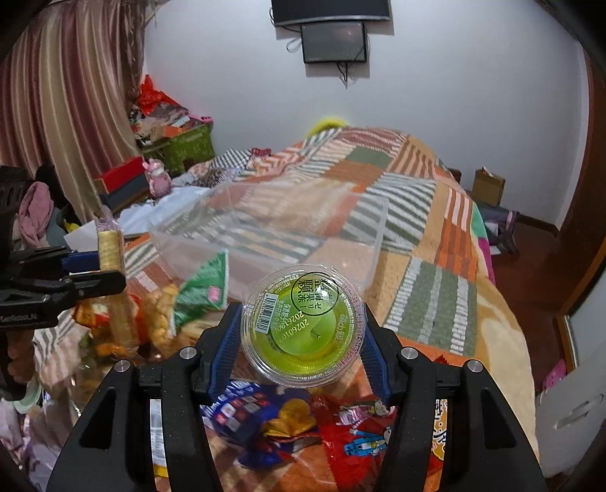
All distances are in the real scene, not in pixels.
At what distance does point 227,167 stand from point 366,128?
0.698 meters

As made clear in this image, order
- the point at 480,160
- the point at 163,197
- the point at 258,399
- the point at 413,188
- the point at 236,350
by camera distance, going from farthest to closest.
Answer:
the point at 480,160 → the point at 163,197 → the point at 413,188 → the point at 258,399 → the point at 236,350

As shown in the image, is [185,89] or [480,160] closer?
[480,160]

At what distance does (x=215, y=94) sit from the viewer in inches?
57.90

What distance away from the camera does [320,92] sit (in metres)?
1.291

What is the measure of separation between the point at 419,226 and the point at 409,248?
0.079 metres

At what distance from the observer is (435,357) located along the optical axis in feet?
0.548

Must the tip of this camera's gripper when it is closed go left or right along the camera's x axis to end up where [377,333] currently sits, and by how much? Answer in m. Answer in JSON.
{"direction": "right", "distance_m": 0.032}

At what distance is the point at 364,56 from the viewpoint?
98.6cm

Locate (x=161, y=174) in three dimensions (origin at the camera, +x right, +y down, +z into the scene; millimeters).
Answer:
(-676, -387, 989)

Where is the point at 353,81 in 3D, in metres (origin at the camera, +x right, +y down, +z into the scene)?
(0.369, -1.085, 1.173)

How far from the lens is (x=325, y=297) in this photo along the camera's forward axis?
0.102 meters

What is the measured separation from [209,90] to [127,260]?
1.768m

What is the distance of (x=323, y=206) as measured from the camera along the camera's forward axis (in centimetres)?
37.9

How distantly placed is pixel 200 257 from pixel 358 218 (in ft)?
0.787

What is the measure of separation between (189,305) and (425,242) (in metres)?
0.346

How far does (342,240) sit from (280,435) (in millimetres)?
271

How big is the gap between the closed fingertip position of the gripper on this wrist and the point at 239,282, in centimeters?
11.4

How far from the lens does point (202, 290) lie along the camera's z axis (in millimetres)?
177

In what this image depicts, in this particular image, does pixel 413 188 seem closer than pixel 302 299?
No

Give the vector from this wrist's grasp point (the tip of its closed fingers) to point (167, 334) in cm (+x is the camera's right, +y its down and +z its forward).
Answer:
(-11.9, 4.0, 5.3)

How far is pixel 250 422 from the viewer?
10.7cm

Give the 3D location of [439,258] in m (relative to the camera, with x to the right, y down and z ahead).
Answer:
(0.197, 0.010, 0.278)

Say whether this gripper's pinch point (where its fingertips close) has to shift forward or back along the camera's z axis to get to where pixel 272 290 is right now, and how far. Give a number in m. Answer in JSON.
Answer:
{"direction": "back", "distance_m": 0.020}

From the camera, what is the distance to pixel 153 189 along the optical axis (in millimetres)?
996

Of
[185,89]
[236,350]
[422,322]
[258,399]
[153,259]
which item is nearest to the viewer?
[236,350]

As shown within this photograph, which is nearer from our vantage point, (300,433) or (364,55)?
(300,433)
